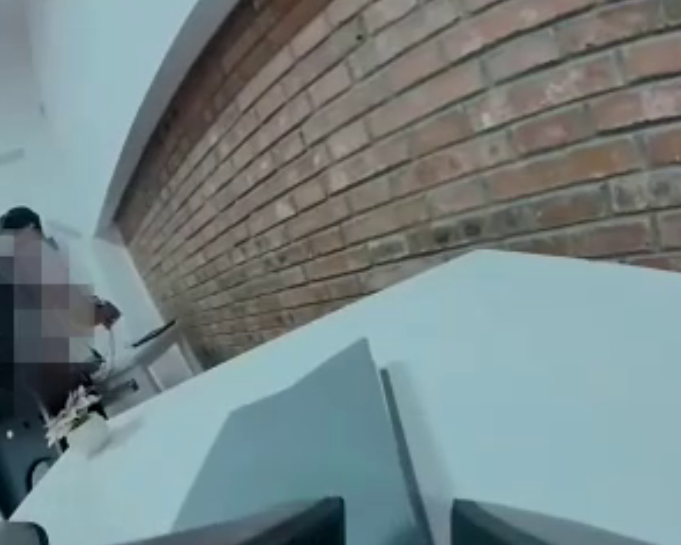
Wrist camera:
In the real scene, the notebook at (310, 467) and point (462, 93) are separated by 56.2 cm, point to point.
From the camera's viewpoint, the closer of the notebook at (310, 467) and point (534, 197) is the notebook at (310, 467).
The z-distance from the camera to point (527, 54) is 42.5 cm.
